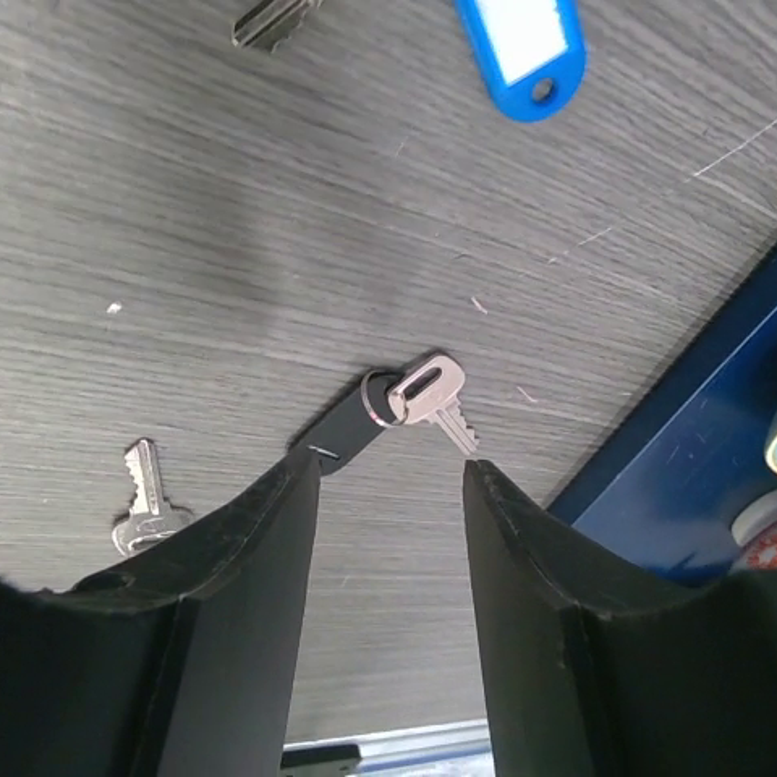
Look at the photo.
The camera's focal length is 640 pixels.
Prompt: Sweeping the blue-tagged key @ (528, 41) farther from the black-tagged key @ (343, 429): fingers go on which side of the blue-tagged key @ (528, 41), right or left, in the camera view?
Response: left

Prompt: If a vertical line is drawn on the image halfway between the black-tagged key @ (343, 429) and the blue-tagged key @ (528, 41), is the blue-tagged key @ (528, 41) to its right or left?
Response: right

Prompt: First claim: the blue-tagged key @ (528, 41) is nearer the camera than the black-tagged key @ (343, 429). Second claim: the black-tagged key @ (343, 429) is nearer the camera than the blue-tagged key @ (528, 41). Which is false, the first claim or the second claim?
Response: the second claim

